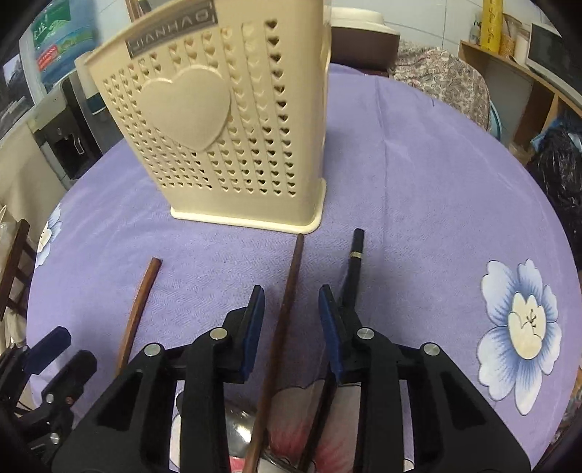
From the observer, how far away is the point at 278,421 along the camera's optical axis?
0.297 feet

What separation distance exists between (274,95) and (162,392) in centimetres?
12.0

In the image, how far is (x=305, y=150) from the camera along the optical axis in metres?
0.105

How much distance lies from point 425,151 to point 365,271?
174mm

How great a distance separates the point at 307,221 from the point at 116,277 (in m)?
0.169

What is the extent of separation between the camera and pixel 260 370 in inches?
4.30

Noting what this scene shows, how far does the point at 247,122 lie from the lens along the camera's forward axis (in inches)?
3.73

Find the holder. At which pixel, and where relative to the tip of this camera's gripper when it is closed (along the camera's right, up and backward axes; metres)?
(233, 120), offset (-0.029, 0.092, 0.034)

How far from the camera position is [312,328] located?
122mm

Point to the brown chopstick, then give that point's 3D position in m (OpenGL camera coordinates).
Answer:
[287, 309], at (-0.002, -0.045, -0.129)

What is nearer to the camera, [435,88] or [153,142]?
[153,142]

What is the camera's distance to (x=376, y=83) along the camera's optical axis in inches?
13.07

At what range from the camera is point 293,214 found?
150 millimetres

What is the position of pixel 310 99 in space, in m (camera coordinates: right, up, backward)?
(0.008, 0.057, -0.082)

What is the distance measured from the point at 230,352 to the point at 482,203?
0.247m

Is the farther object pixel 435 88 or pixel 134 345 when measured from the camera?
pixel 435 88

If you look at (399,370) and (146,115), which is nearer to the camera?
(399,370)

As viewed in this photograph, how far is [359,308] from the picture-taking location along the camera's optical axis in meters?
0.126

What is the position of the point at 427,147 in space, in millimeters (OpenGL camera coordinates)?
(162, 104, -215)
